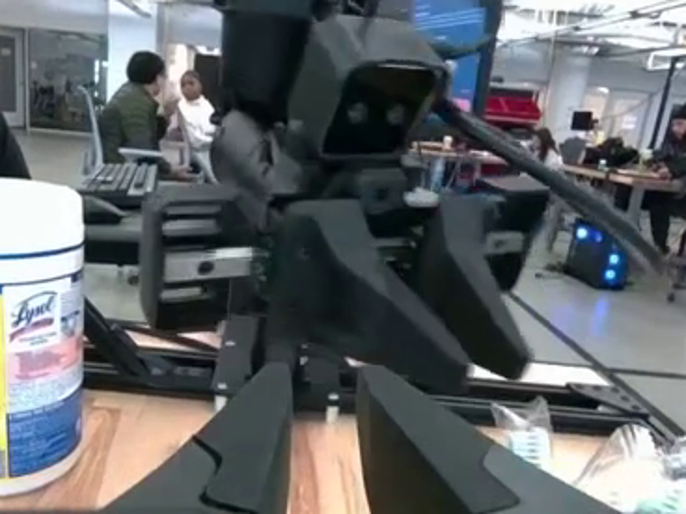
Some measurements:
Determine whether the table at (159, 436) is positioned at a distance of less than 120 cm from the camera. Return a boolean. true
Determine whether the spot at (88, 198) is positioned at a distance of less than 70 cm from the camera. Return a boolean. false
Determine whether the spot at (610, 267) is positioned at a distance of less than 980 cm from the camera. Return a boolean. true
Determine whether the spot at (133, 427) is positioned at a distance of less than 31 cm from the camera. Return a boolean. false
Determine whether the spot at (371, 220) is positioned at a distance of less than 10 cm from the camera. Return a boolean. false
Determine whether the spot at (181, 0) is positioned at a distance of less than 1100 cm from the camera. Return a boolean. true
